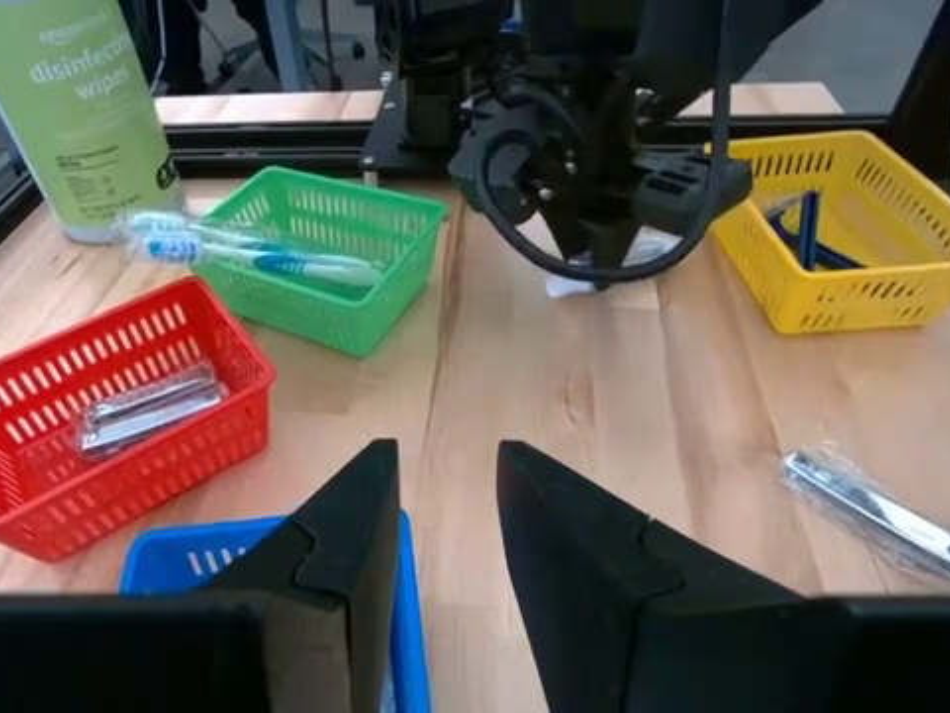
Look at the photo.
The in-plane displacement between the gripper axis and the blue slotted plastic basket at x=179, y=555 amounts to 0.10 m left and 0.11 m down.
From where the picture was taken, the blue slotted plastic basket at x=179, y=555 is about 0.26 m away.
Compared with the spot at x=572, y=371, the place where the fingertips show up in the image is lower.
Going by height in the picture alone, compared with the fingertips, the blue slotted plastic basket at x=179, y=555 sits lower.
